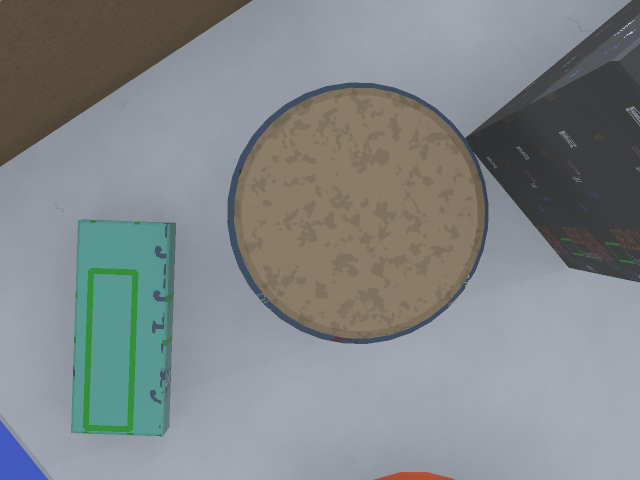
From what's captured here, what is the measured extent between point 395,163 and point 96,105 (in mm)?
179

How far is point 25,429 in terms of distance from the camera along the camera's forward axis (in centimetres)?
56.7

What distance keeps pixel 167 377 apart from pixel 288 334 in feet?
0.145

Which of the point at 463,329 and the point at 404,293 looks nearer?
the point at 404,293

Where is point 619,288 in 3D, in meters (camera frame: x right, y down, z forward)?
(0.102, 0.016, 0.567)

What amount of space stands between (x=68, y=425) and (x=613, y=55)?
32.3cm

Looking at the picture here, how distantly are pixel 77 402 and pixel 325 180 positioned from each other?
165mm

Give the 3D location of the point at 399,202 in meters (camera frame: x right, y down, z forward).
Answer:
(0.020, -0.009, 0.415)

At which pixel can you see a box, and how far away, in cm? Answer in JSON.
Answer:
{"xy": [123, 327], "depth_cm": 54.2}

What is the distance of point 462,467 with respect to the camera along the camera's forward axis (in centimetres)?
56.7

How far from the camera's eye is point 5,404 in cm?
56.7

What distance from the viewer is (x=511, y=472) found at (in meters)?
0.567

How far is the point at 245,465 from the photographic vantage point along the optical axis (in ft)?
1.861

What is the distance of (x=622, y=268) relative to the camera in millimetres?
450

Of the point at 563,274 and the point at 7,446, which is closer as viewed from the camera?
the point at 563,274

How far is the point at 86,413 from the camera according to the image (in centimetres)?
54.3

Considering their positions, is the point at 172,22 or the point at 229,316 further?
the point at 229,316

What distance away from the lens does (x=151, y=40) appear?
1.683ft
